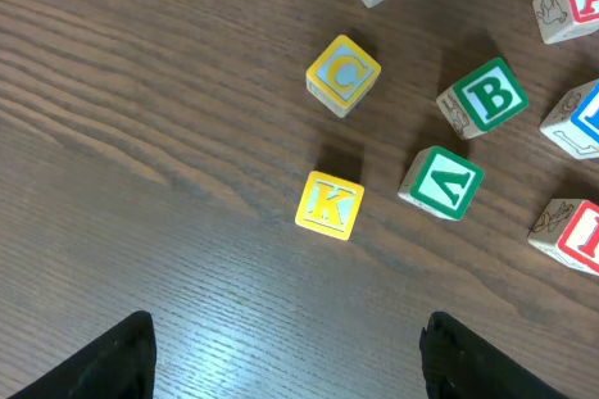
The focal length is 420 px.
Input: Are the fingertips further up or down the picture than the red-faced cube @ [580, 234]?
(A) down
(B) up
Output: A
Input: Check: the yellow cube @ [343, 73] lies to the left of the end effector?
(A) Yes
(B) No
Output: B
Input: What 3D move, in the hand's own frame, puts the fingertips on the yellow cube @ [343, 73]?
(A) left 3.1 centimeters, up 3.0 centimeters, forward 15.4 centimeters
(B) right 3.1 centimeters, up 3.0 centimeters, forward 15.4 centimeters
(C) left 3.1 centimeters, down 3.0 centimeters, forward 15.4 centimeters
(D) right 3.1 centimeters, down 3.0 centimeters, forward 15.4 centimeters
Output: B
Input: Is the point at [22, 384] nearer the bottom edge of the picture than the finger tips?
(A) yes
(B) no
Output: A
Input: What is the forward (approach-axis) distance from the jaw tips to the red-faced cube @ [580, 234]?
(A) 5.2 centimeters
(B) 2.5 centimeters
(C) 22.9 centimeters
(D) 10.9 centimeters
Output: D
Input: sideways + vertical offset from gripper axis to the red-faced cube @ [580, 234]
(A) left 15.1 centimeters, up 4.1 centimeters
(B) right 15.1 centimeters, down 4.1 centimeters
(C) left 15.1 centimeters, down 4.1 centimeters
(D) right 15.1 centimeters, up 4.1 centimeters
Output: B
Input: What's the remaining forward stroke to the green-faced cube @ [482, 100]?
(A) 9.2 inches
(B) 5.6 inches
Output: B
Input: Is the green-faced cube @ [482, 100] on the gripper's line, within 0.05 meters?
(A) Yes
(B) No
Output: B
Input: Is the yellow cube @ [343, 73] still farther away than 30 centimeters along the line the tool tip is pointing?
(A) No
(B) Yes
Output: A
